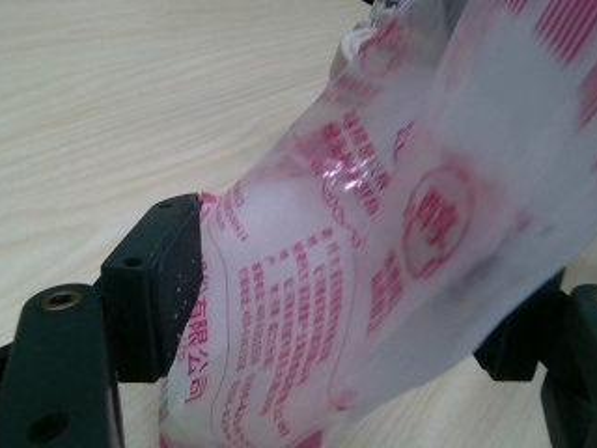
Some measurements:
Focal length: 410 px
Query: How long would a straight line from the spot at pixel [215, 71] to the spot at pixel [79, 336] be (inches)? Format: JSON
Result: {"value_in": 12.0}
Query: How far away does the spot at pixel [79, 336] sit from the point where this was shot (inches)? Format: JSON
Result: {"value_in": 2.4}
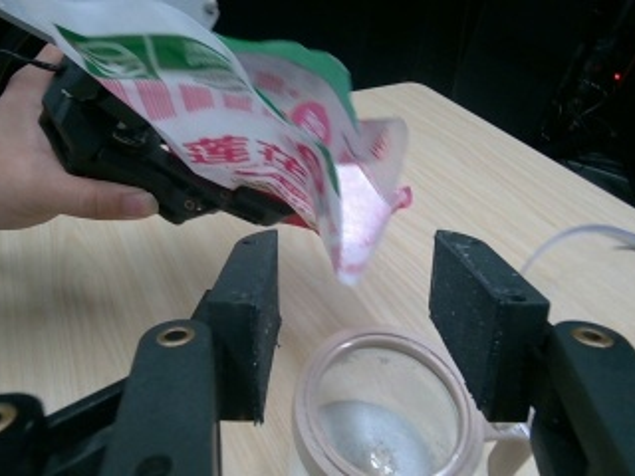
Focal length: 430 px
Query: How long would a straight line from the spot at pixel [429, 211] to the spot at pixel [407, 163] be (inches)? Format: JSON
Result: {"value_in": 3.4}
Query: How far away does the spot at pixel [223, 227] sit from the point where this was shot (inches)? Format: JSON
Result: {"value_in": 15.3}
